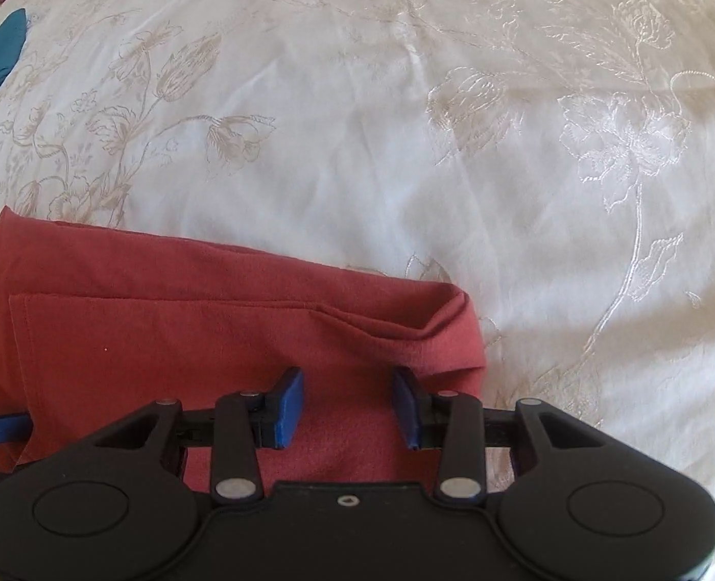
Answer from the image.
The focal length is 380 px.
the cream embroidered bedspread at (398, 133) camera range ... 17.8 centimetres
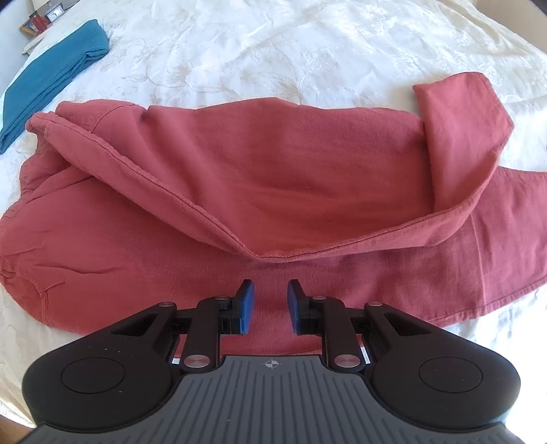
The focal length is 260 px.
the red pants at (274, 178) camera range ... 24.6 centimetres
